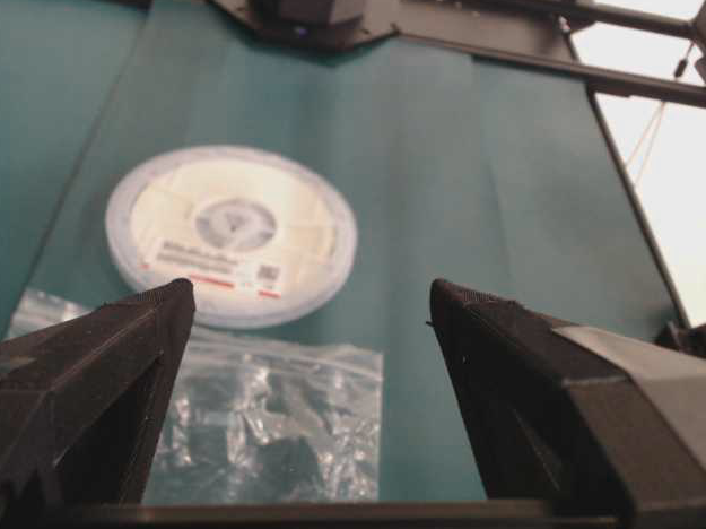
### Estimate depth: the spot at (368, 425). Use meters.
~0.377 meters.

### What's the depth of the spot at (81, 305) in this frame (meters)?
~0.391 meters.

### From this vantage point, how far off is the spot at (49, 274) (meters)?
~0.402 meters.

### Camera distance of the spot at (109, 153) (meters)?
~0.483 meters.

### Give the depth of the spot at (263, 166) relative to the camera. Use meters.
~0.499 meters.

